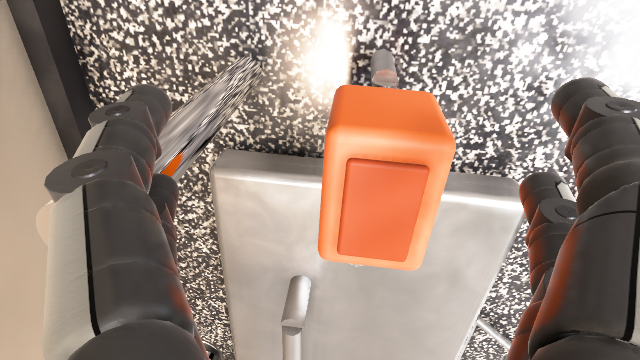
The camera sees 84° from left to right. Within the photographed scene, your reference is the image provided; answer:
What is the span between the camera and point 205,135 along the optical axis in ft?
0.691

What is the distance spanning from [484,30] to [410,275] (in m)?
0.258

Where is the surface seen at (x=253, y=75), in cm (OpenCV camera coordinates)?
(-5.6, -8.9, 30.0)

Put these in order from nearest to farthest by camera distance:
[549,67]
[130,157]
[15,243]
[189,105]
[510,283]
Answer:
1. [130,157]
2. [189,105]
3. [549,67]
4. [15,243]
5. [510,283]

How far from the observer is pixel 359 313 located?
0.447m

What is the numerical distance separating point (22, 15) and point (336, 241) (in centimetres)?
33.6

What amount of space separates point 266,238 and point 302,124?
13.2 centimetres

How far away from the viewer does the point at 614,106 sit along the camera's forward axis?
0.094 meters

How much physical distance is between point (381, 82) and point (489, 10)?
0.412 feet

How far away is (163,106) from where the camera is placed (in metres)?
0.122

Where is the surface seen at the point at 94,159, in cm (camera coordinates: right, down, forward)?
(-5.1, -0.5, 8.0)

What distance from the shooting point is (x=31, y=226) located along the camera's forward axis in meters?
0.352

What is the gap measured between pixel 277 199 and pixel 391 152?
19.8 centimetres

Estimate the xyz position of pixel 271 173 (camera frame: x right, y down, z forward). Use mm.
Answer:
(-48, -6, 352)

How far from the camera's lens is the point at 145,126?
4.17 inches

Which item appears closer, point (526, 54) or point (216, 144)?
point (526, 54)

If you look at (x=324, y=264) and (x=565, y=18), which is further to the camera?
(x=324, y=264)

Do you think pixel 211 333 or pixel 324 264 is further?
pixel 211 333

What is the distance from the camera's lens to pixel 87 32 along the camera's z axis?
13.43 inches

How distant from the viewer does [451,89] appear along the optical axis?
1.090 ft

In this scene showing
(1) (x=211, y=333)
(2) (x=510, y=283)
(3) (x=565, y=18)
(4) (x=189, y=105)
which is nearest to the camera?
(4) (x=189, y=105)

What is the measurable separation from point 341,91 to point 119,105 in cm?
14.9

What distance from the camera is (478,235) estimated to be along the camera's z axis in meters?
0.359
